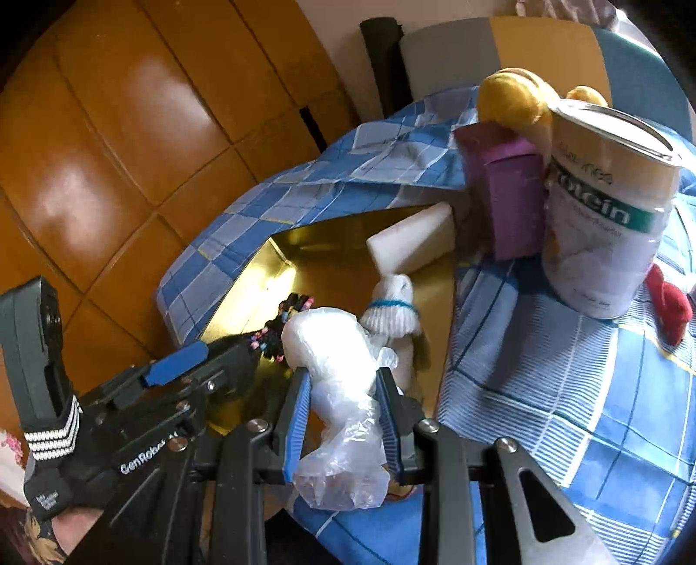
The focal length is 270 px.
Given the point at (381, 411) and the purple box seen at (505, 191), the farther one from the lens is the purple box seen at (505, 191).
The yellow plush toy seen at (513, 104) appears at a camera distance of 14.4 cm.
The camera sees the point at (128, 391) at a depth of 13.6 cm.
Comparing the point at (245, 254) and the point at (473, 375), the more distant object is the point at (245, 254).
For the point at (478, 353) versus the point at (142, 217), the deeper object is the point at (142, 217).
